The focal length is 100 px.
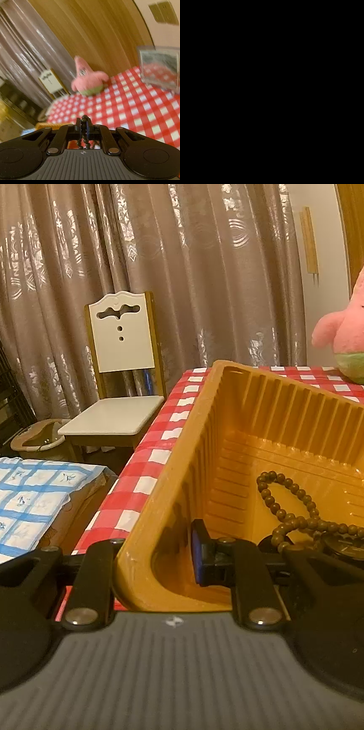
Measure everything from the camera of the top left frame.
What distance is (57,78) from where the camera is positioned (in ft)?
5.320

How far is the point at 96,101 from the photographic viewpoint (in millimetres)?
587

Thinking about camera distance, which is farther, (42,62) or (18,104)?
(18,104)

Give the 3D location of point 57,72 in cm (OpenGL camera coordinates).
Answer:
(-53.3, 30.0, -165.1)

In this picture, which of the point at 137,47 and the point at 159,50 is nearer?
the point at 159,50

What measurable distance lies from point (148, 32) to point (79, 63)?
473 mm

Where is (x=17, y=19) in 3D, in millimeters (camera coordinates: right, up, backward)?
(-1183, 1219, -1116)

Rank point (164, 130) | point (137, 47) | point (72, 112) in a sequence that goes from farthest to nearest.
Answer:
point (72, 112) → point (137, 47) → point (164, 130)

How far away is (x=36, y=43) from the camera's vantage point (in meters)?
1.399

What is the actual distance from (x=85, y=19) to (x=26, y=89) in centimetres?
204.6

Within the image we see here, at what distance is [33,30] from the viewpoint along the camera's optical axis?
1252 mm

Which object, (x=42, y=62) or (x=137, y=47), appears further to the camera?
(x=42, y=62)

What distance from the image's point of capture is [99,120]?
46.2cm

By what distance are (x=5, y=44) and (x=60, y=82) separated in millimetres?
1382

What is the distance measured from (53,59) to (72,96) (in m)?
1.048

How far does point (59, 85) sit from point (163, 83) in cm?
156.8

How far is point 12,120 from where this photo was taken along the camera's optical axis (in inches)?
58.62

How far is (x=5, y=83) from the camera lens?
1.803 meters

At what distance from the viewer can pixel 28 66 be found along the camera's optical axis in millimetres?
1618

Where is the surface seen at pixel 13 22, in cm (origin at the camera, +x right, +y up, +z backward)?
(-129.3, 120.9, -112.5)

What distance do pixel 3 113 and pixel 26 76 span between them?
0.870m

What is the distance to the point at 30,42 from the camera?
4.451 ft

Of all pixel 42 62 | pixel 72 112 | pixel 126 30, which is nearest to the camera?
pixel 126 30
